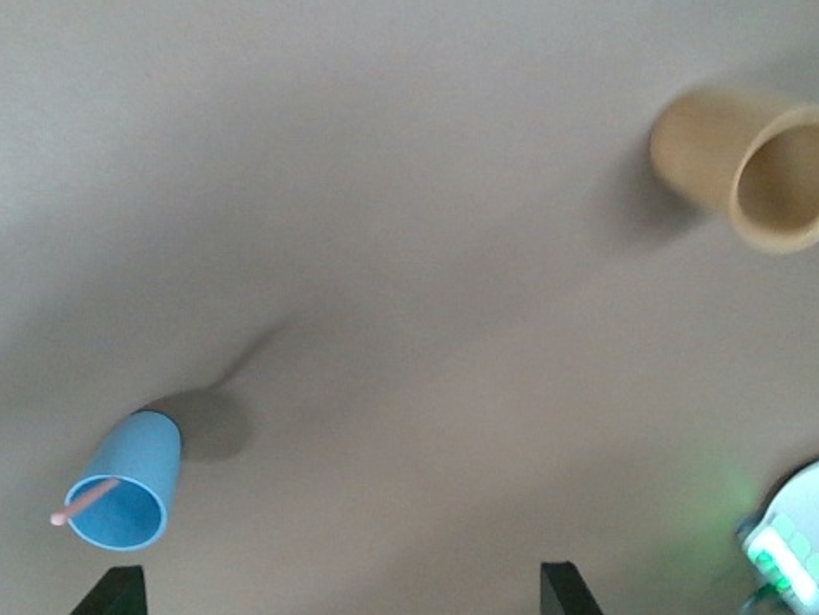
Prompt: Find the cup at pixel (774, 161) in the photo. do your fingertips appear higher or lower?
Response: Lower.

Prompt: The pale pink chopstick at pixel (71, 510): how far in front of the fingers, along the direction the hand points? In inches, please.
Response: 13 inches.

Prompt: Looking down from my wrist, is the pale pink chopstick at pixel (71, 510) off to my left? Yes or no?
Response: Yes.

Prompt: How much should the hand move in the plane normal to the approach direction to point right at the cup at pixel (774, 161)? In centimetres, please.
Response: 28 centimetres to the right, 14 centimetres up.

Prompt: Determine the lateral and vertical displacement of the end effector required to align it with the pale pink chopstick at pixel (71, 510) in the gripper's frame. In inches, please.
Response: 9 inches to the left, 5 inches down.

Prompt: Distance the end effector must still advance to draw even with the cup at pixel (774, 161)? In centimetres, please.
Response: 31 centimetres.

